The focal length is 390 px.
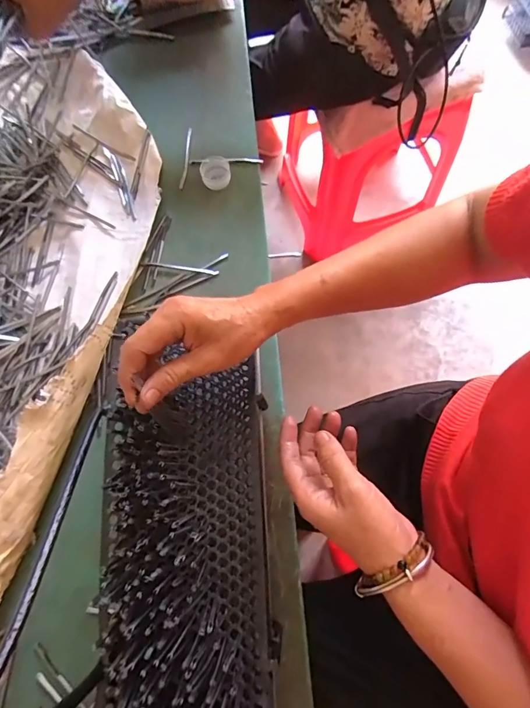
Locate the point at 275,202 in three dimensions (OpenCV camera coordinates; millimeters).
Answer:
(33, -486, 1261)

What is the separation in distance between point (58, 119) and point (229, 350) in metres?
0.526

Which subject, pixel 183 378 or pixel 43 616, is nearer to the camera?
pixel 183 378

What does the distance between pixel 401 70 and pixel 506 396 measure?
2.149ft

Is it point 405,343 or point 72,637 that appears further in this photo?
point 405,343

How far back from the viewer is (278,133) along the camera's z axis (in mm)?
1236

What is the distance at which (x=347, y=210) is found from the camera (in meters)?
1.031

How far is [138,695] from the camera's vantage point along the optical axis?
0.286 m

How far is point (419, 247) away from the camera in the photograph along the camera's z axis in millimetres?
334

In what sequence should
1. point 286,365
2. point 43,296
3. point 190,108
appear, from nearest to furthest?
point 43,296, point 190,108, point 286,365

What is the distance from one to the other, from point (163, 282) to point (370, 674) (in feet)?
1.663

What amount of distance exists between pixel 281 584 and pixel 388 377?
76.4 cm

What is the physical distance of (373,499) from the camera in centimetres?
28.8

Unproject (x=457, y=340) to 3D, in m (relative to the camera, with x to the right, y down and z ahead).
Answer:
(0.541, -0.038, 1.104)

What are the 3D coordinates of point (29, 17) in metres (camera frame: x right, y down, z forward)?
(-0.293, -0.418, 0.489)

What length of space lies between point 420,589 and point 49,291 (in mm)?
522

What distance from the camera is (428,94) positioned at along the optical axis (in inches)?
30.36

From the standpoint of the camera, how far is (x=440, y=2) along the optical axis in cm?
61.8

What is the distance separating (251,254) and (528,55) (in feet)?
5.282

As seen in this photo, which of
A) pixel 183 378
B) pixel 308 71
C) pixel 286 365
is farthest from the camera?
pixel 286 365

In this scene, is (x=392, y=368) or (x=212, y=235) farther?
(x=392, y=368)

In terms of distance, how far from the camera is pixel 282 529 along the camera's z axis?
0.415 m

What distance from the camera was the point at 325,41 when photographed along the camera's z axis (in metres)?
0.662
